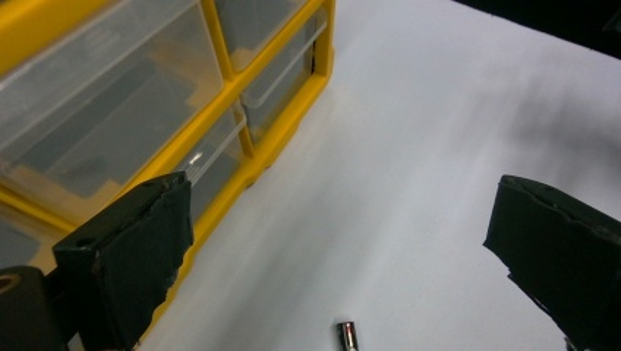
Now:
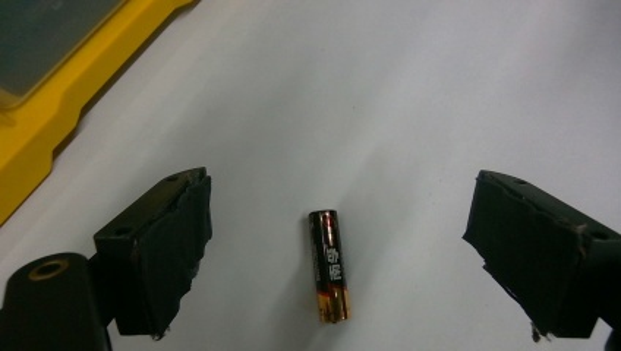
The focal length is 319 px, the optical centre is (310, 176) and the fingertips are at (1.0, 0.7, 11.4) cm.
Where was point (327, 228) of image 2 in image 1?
[348, 335]
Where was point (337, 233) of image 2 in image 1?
[355, 337]
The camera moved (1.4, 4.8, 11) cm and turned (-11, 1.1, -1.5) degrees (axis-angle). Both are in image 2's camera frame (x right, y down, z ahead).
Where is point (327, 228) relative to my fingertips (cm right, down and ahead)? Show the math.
Match in image 1: (348, 335)
Lens distortion: small
With the camera's turn undone = (348, 335) rotated by (11, -1.1, 1.5) degrees = (336, 265)
Parallax in y = 265 - 228 = 37 px
Pixels from centre = 265 - 176 = 89 px
Depth = (focal length * move down - pixels from centre * move ahead) / parallax = (319 * 4.8 - 89 * 11) / 37 = (1531.2 - 979) / 37 = 552.2 / 37 = 14.9 cm
Right of the camera = (x - centre x) * depth / focal length = (327 - 310) * 14.9 / 319 = 0.8 cm
Down from the camera = (y - centre y) * depth / focal length = (228 - 176) * 14.9 / 319 = 2.4 cm
Offset = (right, down, depth) - fingertips = (0.8, 2.4, 14.9) - (1.0, 0.7, 11.4) = (-0.2, 1.7, 3.5) cm
Is that point where the fingertips would close? no
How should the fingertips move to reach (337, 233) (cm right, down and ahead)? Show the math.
Match in image 1: (355, 337)
Lens distortion: small
With the camera's turn undone = (355, 337) rotated by (11, -1.1, 1.5) degrees = (343, 267)
Parallax in y = 267 - 233 = 34 px
Pixels from centre = 267 - 176 = 91 px
Depth = (focal length * move down - pixels from centre * move ahead) / parallax = (319 * 4.8 - 91 * 11) / 34 = (1531.2 - 1001) / 34 = 530.2 / 34 = 15.6 cm
Right of the camera = (x - centre x) * depth / focal length = (337 - 310) * 15.6 / 319 = 1.3 cm
Down from the camera = (y - centre y) * depth / focal length = (233 - 176) * 15.6 / 319 = 2.8 cm
Offset = (right, down, depth) - fingertips = (1.3, 2.8, 15.6) - (1.0, 0.7, 11.4) = (0.3, 2.1, 4.2) cm
Is that point where the fingertips would close? no
